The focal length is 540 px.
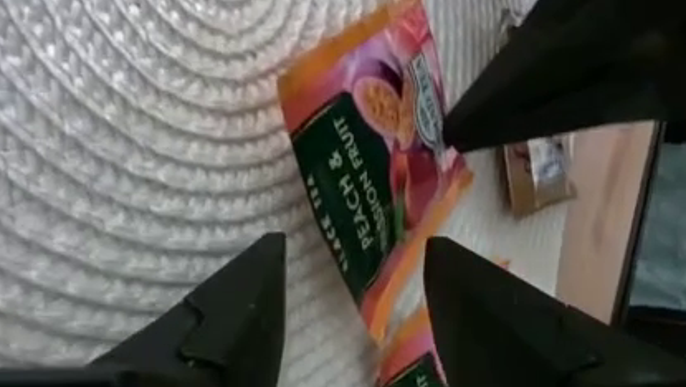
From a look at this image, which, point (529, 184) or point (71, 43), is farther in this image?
point (529, 184)

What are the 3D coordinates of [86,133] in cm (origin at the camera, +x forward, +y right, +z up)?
(9.3, -4.6, 1.1)

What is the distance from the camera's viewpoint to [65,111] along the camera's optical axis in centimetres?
9.0

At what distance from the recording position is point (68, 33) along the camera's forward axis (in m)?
0.09

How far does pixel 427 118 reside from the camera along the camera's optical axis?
0.16m

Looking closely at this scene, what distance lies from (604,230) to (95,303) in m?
0.26

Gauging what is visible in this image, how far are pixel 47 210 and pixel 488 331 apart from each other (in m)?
0.07

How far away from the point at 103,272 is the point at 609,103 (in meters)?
0.14

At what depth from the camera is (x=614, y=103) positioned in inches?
5.98

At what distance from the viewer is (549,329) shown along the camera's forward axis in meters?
0.07

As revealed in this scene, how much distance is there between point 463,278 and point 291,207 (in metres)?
0.05

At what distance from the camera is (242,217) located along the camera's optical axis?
11.8 centimetres

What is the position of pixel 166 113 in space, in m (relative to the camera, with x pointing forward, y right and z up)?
(0.104, -0.035, 0.016)

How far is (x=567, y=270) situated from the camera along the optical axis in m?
0.25

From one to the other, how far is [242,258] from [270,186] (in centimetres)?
3.5

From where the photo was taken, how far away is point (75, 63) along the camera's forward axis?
0.09 m

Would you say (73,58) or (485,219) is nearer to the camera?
(73,58)

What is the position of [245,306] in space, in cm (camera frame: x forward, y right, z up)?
(7.3, -1.3, -1.5)

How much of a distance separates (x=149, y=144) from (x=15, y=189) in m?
0.03

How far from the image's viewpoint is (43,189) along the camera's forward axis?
8.8cm

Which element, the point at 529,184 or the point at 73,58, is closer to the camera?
the point at 73,58

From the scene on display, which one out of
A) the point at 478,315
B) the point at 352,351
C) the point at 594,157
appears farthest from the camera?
the point at 594,157

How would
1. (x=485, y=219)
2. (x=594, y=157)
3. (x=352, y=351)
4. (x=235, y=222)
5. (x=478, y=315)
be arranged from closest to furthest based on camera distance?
1. (x=478, y=315)
2. (x=235, y=222)
3. (x=352, y=351)
4. (x=485, y=219)
5. (x=594, y=157)
